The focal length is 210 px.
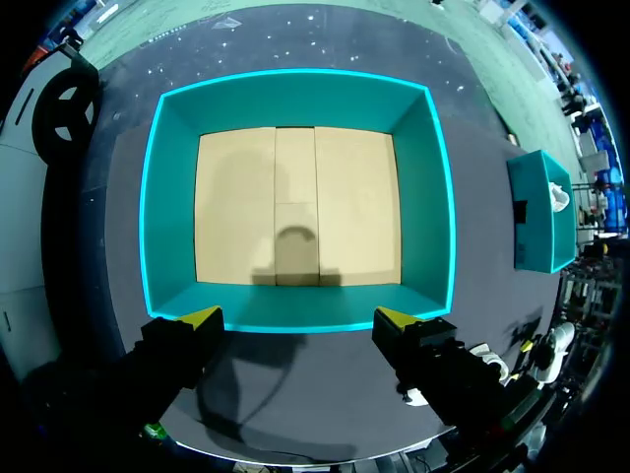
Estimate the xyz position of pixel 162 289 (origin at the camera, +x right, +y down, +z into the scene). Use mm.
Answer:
(-191, 70, 219)

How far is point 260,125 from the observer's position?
31.3 cm

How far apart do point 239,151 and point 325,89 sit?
175mm

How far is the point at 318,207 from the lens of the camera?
1.073 ft

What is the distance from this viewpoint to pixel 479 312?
347 mm

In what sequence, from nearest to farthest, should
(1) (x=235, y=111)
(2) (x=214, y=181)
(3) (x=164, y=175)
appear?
(3) (x=164, y=175) < (1) (x=235, y=111) < (2) (x=214, y=181)

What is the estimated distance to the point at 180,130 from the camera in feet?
0.82

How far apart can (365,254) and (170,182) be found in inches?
12.61

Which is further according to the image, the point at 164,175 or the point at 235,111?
the point at 235,111

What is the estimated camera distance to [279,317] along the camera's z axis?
0.21m

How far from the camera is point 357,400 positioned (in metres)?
0.34

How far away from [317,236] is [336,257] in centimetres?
4.6

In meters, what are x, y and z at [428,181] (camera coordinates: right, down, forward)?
(0.161, -0.072, 0.239)

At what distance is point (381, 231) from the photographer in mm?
332

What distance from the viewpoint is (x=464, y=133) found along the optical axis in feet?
1.10

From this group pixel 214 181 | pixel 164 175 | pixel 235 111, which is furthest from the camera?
pixel 214 181

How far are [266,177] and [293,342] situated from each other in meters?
0.28

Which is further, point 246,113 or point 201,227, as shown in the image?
point 201,227

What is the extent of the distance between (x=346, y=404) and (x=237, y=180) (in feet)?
1.63

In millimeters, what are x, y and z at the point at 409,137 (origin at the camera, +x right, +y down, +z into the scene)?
(157, -152, 269)

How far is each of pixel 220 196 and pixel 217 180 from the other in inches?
1.15

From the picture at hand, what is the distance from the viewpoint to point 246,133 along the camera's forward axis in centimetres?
31.9
